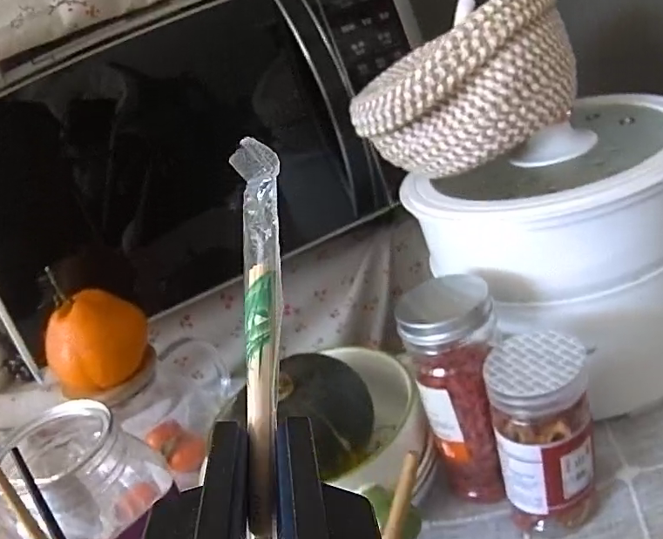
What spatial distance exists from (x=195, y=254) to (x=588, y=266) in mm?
354

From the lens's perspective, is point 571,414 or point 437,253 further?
point 437,253

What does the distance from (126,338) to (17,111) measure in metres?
0.22

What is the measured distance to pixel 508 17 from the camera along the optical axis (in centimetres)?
37.4

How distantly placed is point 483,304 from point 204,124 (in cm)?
31.4

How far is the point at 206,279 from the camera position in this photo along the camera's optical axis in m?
0.59

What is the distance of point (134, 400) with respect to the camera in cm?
46.8

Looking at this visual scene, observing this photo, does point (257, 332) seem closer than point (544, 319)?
Yes

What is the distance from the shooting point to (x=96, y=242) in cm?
54.3

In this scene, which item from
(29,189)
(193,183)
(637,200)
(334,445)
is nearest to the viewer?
(637,200)

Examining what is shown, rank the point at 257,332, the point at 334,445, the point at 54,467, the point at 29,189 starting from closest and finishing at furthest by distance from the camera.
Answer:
1. the point at 257,332
2. the point at 54,467
3. the point at 334,445
4. the point at 29,189

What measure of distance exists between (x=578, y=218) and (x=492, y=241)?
58mm

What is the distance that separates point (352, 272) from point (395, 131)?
0.844 ft

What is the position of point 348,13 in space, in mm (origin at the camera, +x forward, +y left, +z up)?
(567, -19, 239)

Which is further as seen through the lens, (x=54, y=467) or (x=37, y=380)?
(x=37, y=380)

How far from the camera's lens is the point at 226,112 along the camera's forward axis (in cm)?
55.5

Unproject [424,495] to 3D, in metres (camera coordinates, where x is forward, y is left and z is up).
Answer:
(0.431, -0.068, -0.159)

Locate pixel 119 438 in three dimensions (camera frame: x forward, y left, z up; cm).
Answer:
(33.7, 11.7, -9.6)

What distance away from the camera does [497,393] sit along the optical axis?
12.96 inches

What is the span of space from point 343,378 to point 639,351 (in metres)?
0.20

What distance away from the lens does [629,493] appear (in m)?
0.36

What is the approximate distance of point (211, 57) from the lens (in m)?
0.54

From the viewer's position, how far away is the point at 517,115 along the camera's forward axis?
39.4cm
